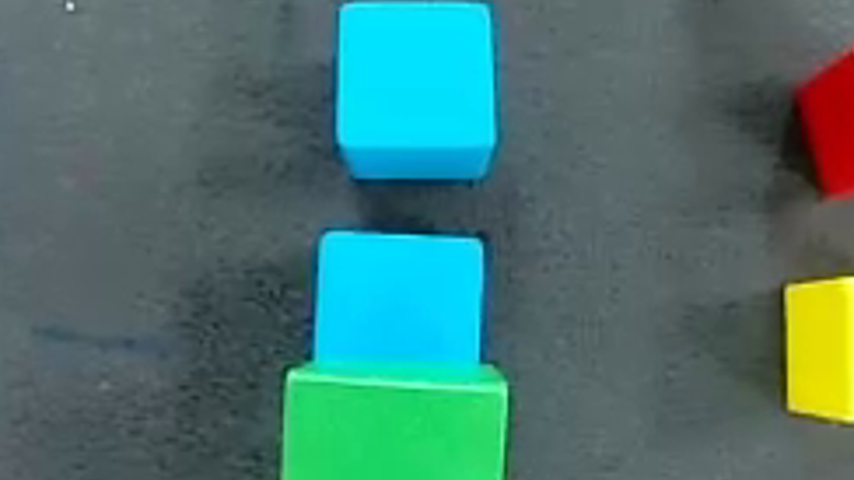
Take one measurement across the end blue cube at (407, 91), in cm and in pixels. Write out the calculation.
Actual size: about 2.9 cm
Opposite edges: (337, 91), (491, 91)
Size in the image = 491 - 337 = 154 px
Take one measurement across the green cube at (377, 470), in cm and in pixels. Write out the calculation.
Actual size: about 3.0 cm
Opposite edges: (281, 466), (501, 477)
Size in the image = sqrt((501 - 281)^2 + (477 - 466)^2) = 220 px
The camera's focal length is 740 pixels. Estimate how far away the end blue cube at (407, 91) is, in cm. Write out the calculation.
Distance = focal length * actual size / size in the image = 740 * 2.9 / 154 = 13.9 cm
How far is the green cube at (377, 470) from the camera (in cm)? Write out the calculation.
Distance = focal length * actual size / size in the image = 740 * 3.0 / 220 = 10.1 cm
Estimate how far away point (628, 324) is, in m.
0.16
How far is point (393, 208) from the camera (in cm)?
16.8
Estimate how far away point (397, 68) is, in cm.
14.0
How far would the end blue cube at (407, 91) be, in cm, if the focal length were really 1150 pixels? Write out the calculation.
Distance = focal length * actual size / size in the image = 1150 * 2.9 / 154 = 21.7 cm
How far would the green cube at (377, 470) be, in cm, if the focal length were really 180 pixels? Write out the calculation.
Distance = focal length * actual size / size in the image = 180 * 3.0 / 220 = 2.5 cm
